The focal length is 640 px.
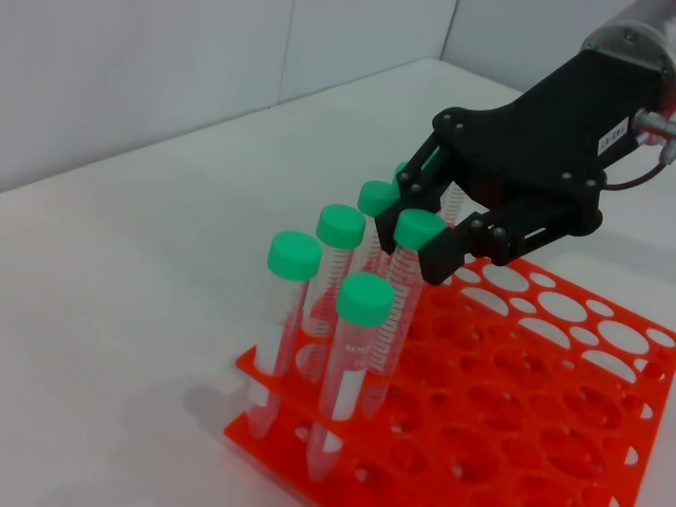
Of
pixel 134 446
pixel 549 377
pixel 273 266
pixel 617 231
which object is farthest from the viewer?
pixel 617 231

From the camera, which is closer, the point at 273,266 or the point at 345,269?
the point at 273,266

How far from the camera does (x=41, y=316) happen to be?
352 mm

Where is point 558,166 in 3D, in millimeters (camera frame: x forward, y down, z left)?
(272, -38, -95)

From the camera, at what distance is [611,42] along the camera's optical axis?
0.311m

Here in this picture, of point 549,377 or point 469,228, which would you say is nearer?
point 469,228

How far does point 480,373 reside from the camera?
319mm

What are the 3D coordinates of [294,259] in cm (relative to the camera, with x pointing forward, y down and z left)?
(24.6, 0.1, 1.4)

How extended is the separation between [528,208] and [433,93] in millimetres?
576

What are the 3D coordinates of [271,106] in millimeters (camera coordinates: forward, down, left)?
(664, -155, 60)

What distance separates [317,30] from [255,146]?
0.166 m

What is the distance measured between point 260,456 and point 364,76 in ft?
1.969

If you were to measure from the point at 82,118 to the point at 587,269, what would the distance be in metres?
0.406

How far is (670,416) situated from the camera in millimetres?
395

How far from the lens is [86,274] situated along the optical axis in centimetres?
38.8

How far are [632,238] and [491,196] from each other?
0.359 m

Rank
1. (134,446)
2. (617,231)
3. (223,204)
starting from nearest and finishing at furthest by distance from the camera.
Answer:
(134,446)
(223,204)
(617,231)

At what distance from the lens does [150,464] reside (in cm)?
28.9

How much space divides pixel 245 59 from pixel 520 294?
13.48 inches

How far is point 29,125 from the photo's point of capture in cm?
43.9

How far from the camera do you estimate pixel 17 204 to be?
1.417ft

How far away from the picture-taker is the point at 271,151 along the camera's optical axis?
58.0cm

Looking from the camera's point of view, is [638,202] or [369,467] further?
[638,202]
